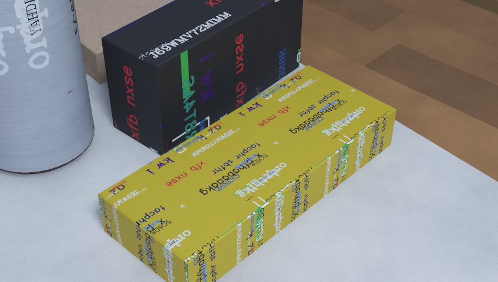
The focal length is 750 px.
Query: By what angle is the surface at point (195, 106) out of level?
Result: About 90 degrees
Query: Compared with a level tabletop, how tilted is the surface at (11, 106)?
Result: About 90 degrees
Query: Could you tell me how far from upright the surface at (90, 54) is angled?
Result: About 0 degrees
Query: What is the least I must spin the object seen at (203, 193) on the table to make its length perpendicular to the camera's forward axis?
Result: About 46 degrees
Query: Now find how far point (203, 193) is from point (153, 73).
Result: About 7.3 cm
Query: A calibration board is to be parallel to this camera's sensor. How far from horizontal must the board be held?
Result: About 51 degrees
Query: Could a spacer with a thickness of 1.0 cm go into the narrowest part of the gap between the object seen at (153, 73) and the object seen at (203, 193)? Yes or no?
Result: Yes
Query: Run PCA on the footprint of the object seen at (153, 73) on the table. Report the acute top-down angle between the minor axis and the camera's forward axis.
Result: About 49 degrees
